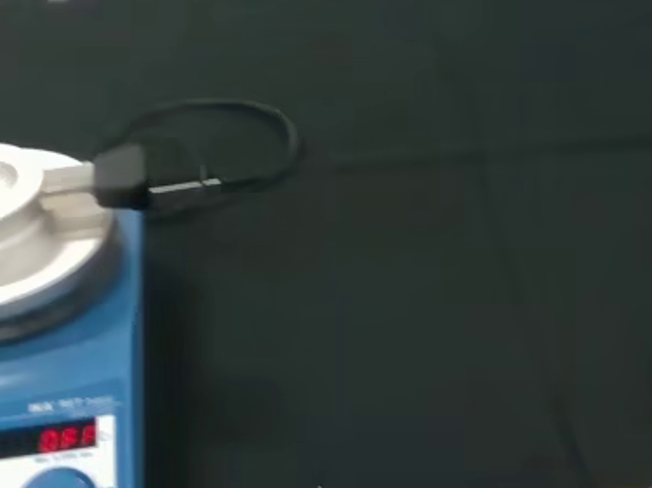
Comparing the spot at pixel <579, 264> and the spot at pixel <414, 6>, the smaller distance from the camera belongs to the spot at pixel <579, 264>.
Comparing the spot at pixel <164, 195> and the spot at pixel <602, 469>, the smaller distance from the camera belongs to the spot at pixel <602, 469>.
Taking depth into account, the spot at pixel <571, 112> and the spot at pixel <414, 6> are 8.3 in apart.
